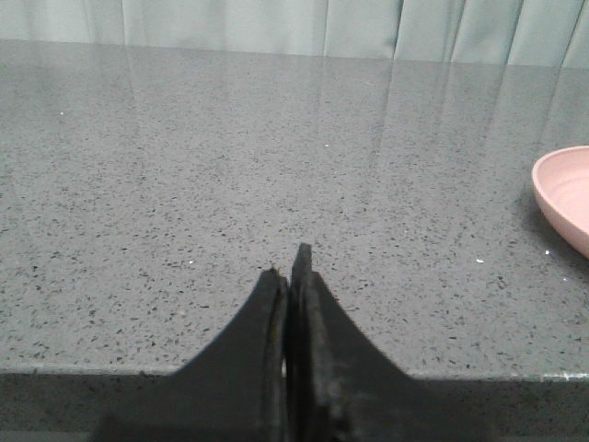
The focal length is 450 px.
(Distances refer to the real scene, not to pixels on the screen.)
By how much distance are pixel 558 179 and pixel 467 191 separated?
63 millimetres

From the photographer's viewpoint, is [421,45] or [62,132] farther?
[421,45]

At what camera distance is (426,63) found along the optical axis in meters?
0.727

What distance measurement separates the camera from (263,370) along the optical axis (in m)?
0.071

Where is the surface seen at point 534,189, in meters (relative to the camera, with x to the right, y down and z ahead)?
(0.147, -0.007, 0.280)

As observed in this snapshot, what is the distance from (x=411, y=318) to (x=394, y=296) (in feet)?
0.050

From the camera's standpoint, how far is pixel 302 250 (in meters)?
0.133

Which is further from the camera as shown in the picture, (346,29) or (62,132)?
(346,29)

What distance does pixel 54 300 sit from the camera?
21.1 cm

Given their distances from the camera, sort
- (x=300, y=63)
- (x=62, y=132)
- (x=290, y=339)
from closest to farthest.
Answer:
1. (x=290, y=339)
2. (x=62, y=132)
3. (x=300, y=63)

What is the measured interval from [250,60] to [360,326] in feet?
1.817

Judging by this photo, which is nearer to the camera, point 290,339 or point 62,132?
point 290,339

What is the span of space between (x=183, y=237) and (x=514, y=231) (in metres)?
0.203

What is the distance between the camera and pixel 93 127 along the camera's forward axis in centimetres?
40.7

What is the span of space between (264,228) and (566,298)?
16.4cm

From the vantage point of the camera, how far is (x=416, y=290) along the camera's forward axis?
0.230 m

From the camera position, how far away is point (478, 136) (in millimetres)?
434

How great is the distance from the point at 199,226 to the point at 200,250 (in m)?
0.025

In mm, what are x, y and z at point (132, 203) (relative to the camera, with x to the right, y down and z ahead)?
(-105, 2, 292)

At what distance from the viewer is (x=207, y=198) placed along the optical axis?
0.303m

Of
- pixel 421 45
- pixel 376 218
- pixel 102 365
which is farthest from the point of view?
pixel 421 45

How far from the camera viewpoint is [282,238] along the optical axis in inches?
10.45

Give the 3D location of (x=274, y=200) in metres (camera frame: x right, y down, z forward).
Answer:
(-0.014, 0.000, 0.305)
